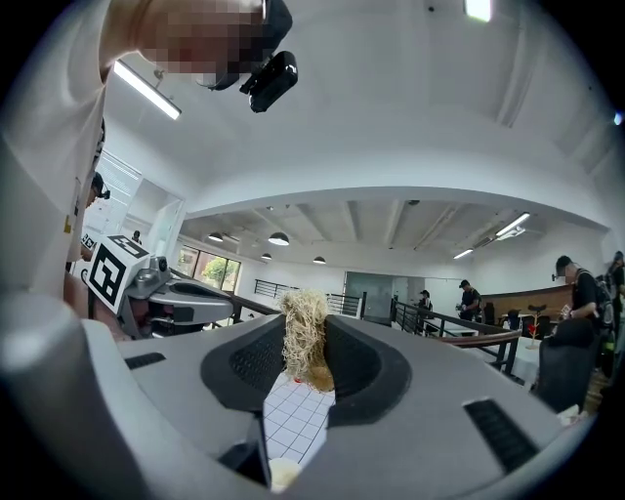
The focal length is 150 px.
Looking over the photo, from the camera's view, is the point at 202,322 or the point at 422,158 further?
the point at 422,158

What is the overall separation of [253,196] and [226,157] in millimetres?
1669

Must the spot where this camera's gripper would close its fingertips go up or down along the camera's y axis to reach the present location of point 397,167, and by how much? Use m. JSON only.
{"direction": "up", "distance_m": 0.780}

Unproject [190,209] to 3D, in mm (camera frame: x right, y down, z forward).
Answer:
(-2334, -717, 2446)

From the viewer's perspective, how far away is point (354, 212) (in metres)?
4.21

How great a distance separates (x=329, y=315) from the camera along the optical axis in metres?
0.10

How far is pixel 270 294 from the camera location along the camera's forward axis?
252.63 inches

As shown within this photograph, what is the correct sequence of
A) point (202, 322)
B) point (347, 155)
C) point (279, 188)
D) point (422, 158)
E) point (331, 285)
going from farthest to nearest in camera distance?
point (331, 285), point (279, 188), point (347, 155), point (422, 158), point (202, 322)

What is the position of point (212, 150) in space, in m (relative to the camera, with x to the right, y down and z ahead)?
(-2.012, -1.987, 2.465)

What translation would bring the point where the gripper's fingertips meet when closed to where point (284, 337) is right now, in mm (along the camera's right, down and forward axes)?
(-10, 13, -11)

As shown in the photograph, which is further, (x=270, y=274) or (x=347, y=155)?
(x=270, y=274)

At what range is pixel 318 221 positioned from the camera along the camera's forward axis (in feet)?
15.99

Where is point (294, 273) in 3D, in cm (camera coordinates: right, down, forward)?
(-62.3, 125.9, 646.0)

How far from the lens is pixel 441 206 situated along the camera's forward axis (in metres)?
2.94

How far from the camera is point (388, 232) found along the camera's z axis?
4.82 meters

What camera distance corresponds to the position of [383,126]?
136.1 cm

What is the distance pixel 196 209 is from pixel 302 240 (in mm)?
4434

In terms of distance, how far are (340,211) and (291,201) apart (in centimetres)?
281.0

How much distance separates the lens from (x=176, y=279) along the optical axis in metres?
0.17

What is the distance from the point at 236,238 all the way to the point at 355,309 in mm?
5512

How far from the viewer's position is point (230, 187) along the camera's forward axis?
2067 millimetres

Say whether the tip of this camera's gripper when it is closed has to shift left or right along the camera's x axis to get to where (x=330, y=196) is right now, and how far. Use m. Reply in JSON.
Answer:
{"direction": "right", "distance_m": 0.231}

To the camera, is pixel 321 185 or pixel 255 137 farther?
pixel 255 137

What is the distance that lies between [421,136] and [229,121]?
9.345 ft

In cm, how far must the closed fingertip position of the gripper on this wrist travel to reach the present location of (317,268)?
622.8

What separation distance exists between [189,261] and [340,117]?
6.97 metres

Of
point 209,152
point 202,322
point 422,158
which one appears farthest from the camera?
point 209,152
